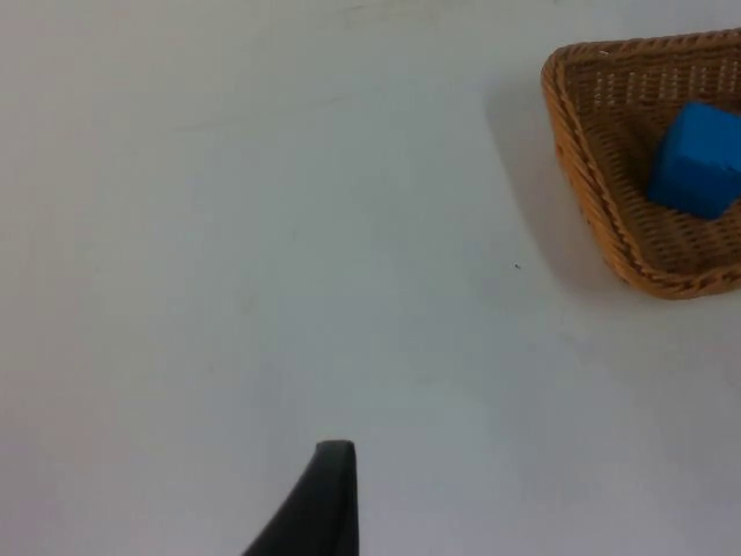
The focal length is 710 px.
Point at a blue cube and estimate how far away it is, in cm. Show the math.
Position in the image: (697, 160)
Opposite edges: (686, 212), (717, 109)
Span in the image = √((717 - 686)² + (212 - 109)²) = 108 px
Physical span ≈ 7.0 cm
Depth = focal length · physical span / span in the image = 710 · 7.0 / 108 = 46.0 cm
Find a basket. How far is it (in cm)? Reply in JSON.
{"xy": [591, 174], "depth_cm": 45.3}
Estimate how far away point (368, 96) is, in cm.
54.9
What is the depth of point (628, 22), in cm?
61.3
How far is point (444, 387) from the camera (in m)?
0.441
